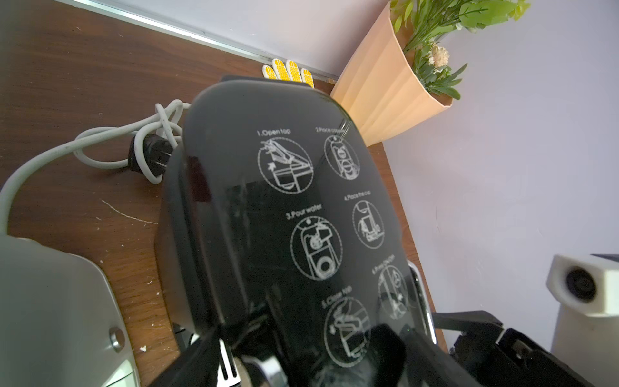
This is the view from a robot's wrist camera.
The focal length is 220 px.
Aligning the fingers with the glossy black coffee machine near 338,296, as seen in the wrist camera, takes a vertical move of 28mm up.
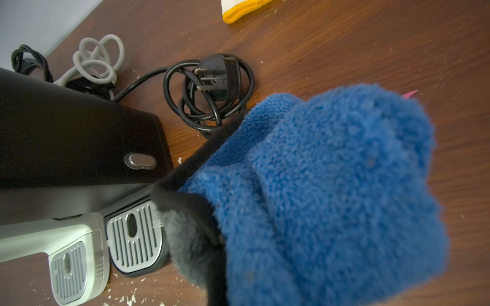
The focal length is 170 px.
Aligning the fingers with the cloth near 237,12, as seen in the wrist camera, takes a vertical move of 139mm up.
